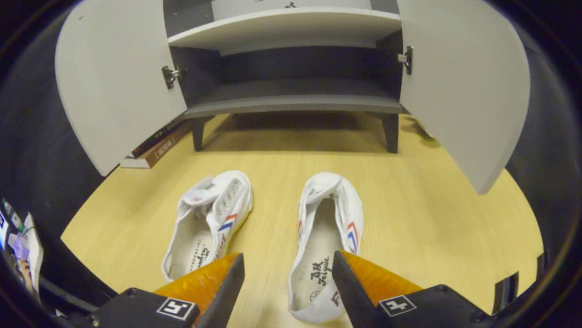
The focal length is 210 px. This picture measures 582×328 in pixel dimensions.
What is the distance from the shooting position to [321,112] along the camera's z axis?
61.4cm

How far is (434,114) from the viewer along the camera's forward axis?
0.209 m

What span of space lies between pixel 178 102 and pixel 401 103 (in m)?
0.447

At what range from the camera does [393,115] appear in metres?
0.358

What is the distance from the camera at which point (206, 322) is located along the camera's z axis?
0.182ft

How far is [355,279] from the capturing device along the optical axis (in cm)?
9.7

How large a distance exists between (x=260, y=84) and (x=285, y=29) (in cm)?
20.7

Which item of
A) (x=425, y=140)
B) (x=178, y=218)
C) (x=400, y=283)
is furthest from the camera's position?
(x=425, y=140)

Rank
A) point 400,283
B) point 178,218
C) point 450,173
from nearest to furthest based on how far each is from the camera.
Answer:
1. point 400,283
2. point 178,218
3. point 450,173

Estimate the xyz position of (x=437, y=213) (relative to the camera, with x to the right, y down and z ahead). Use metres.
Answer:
(0.252, 0.088, 0.265)

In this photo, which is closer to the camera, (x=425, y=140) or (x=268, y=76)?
(x=425, y=140)

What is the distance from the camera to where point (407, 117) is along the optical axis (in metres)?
0.559

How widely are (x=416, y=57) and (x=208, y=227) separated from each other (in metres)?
0.408

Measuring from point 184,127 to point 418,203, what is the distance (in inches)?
26.27

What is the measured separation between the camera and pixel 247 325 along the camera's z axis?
0.512 feet

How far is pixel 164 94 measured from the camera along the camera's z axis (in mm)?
322

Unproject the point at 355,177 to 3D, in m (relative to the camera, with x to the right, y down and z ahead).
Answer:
(0.120, 0.026, 0.355)

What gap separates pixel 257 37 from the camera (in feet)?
1.388

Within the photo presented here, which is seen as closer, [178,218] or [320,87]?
[178,218]

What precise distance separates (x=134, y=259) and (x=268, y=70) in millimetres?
675

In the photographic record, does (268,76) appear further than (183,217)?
Yes

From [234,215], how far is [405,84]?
36.5 centimetres

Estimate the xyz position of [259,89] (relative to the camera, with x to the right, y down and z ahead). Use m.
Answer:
(-0.077, -0.219, 0.477)
